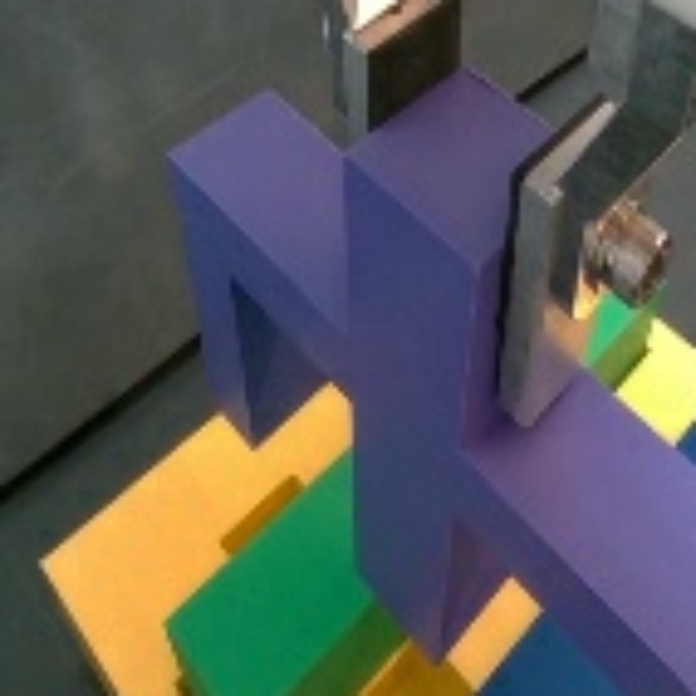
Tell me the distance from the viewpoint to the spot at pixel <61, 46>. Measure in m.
0.36 m
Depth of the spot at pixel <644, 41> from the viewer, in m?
0.10 m
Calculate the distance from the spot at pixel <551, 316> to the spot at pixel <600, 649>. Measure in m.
0.05 m
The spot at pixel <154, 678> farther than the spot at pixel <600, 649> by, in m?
0.11 m
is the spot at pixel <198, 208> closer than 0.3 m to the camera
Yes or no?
yes
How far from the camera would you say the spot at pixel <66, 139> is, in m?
0.36 m
